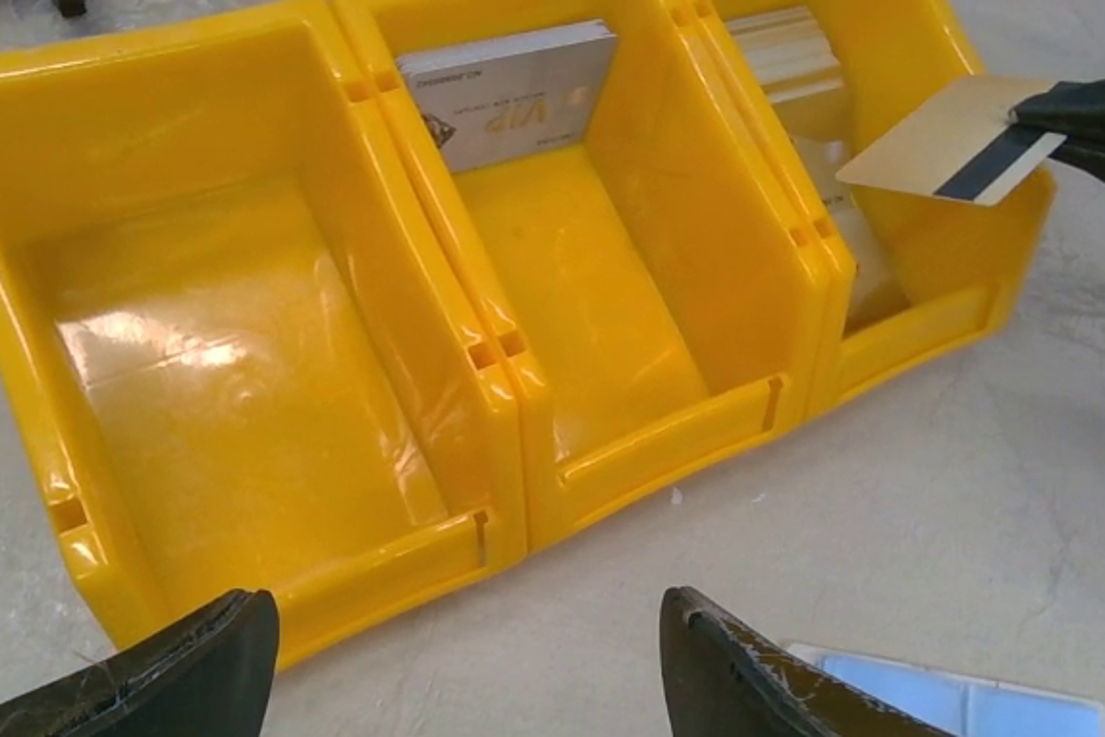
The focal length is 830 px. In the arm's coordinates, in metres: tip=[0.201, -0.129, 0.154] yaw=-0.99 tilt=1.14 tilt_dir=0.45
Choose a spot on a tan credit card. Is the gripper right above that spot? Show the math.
Tan credit card: at (957, 155)
Going straight down, the gripper lands at: (366, 663)
Gap right in the picture: about 0.170 m
Gap up in the picture: about 0.159 m
Picture right, in the arm's axes = (cos(yaw), sin(yaw)) = (cos(-0.99), sin(-0.99)) = (0.549, -0.836)
Picture up, in the arm's axes = (-sin(yaw), cos(yaw)) = (0.836, 0.549)
Move = gap right * picture right + gap up * picture up = 0.170 * (0.549, -0.836) + 0.159 * (0.836, 0.549) = (0.226, -0.055) m
Target = tip + move = (0.201, -0.129) + (0.226, -0.055) = (0.427, -0.184) m
Distance to move = sqrt(0.226^2 + (-0.055)^2) = 0.233 m
Lined up (within 0.02 m)? 0.233 >= 0.02, so no
